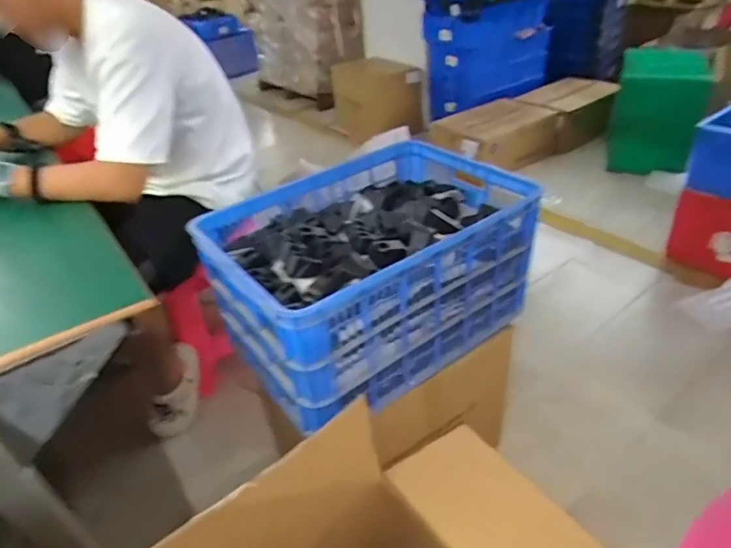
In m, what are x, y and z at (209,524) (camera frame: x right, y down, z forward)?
(-0.193, 0.311, 0.609)

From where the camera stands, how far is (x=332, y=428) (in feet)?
2.17

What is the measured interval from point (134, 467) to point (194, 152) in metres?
0.90

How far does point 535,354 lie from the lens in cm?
143.5

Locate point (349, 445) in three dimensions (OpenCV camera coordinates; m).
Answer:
(-0.022, 0.240, 0.688)

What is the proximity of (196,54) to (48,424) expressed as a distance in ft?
2.82

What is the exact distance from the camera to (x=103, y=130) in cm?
103.0

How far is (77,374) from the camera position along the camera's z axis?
0.69 metres

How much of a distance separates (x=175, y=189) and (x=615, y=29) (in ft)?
7.63

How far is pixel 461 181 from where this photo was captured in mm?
1082

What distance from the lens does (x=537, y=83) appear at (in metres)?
2.33

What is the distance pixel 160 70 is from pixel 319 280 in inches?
23.81

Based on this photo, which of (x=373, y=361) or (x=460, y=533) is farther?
(x=373, y=361)

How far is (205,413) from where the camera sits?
1424 mm

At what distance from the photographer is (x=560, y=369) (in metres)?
1.40

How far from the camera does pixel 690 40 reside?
7.158 ft

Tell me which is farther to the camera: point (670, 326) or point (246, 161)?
point (670, 326)

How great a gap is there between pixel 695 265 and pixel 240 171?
142.8 centimetres

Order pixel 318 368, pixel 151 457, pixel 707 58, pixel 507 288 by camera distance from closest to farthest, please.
pixel 318 368 < pixel 507 288 < pixel 151 457 < pixel 707 58

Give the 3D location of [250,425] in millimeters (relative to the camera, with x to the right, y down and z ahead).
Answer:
(-311, 411, 1333)

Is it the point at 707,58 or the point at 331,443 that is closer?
the point at 331,443

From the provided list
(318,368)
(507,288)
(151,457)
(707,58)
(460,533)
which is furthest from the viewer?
(707,58)

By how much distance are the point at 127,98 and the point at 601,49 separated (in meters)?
2.33
